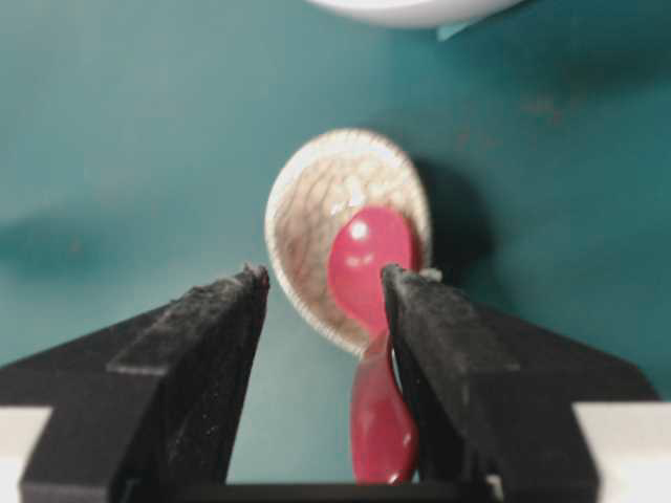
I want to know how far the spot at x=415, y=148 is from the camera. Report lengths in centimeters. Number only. 27.9
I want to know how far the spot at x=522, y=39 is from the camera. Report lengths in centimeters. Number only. 27.3
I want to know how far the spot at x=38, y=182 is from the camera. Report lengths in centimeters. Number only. 37.5
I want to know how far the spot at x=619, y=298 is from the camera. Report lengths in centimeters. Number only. 22.9
